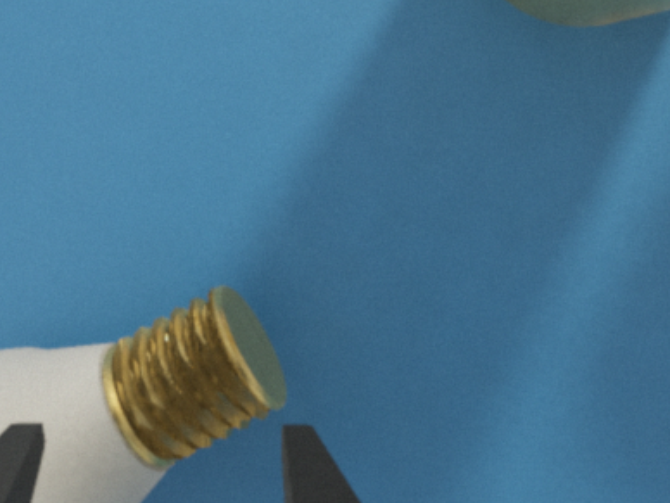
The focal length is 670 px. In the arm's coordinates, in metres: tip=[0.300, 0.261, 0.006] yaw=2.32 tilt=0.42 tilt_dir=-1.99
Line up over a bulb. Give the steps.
Bulb: pixel (88, 427)
Spot straight below the gripper: (178, 409)
Error right in the image ≈ -0.015 m
Error up in the image ≈ -0.003 m
Image right, in the arm's axes = (cos(yaw), sin(yaw)) = (cos(2.32), sin(2.32)) = (-0.681, 0.732)
Image up, in the arm's axes = (-sin(yaw), cos(yaw)) = (-0.732, -0.681)
Move = error right · image right + error up · image up = -0.015 · (-0.681, 0.732) + (-0.003) · (-0.732, -0.681) = (0.012, -0.009) m
Goal = tip + move = (0.300, 0.261) + (0.012, -0.009) = (0.312, 0.252) m
Distance to move = √(0.012² + (-0.009)²) = 0.015 m
Lined up to begin with (within 0.02 m)? 0.015 < 0.02, so yes
